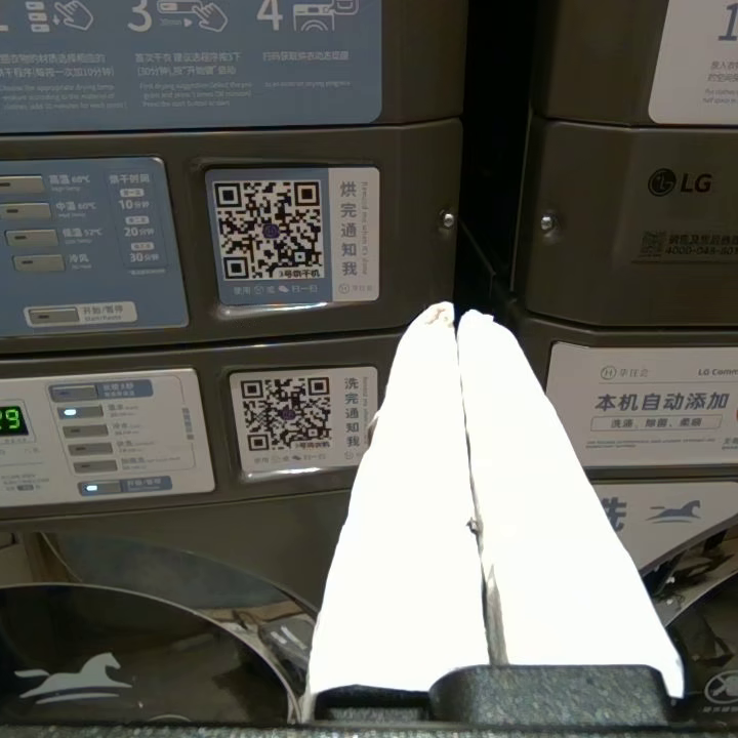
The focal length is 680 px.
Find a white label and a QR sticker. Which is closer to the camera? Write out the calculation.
White label: at (660, 406), depth ≈ 49.3 cm
QR sticker: at (268, 208), depth ≈ 39.8 cm
Comparison: 39.8 < 49.3
Closer: QR sticker
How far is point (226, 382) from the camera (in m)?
0.453
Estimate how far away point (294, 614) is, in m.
0.587
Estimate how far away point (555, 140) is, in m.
0.412
